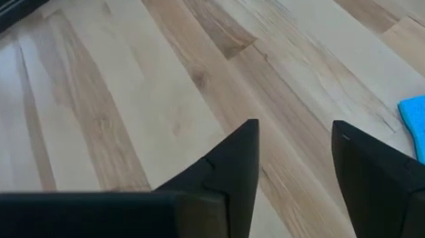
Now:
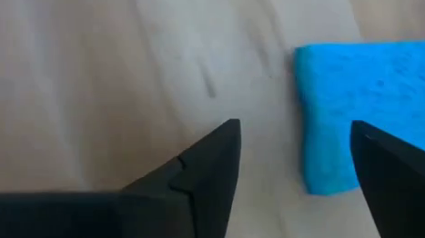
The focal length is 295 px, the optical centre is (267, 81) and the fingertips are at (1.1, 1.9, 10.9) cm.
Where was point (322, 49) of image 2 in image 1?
[410, 101]
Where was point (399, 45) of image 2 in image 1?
out of view
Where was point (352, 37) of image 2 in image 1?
out of view
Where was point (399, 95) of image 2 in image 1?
out of view
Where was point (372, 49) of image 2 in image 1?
out of view
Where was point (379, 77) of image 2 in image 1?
out of view
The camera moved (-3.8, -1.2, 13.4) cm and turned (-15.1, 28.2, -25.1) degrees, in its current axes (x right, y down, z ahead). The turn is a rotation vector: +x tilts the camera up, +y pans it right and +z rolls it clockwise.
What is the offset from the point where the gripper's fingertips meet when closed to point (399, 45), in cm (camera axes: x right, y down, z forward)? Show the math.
Match in image 1: out of view, so can't triangulate
Depth: about 14.0 cm
Right of the camera = (x - centre x) * depth / focal length = (399 - 267) * 14.0 / 295 = 6.3 cm
Down from the camera = (y - centre y) * depth / focal length = (45 - 81) * 14.0 / 295 = -1.7 cm
From the fingertips = (right, down, depth) - fingertips = (6.3, -1.7, 14.0) - (1.1, 1.9, 10.9) = (5.2, -3.6, 3.1) cm
Between the fingers? no
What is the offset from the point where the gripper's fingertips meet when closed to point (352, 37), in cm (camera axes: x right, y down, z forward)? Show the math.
Match in image 1: out of view, so can't triangulate
Depth: about 14.8 cm
Right of the camera = (x - centre x) * depth / focal length = (352 - 267) * 14.8 / 295 = 4.3 cm
Down from the camera = (y - centre y) * depth / focal length = (37 - 81) * 14.8 / 295 = -2.2 cm
From the fingertips = (right, down, depth) - fingertips = (4.3, -2.2, 14.8) - (1.1, 1.9, 10.9) = (3.2, -4.1, 3.9) cm
Between the fingers? no
